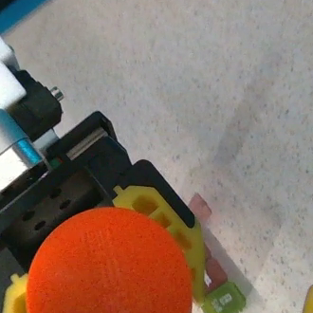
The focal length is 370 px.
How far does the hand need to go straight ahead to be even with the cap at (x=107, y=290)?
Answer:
0.010 m
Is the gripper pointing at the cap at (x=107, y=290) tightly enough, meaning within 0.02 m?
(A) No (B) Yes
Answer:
(B)
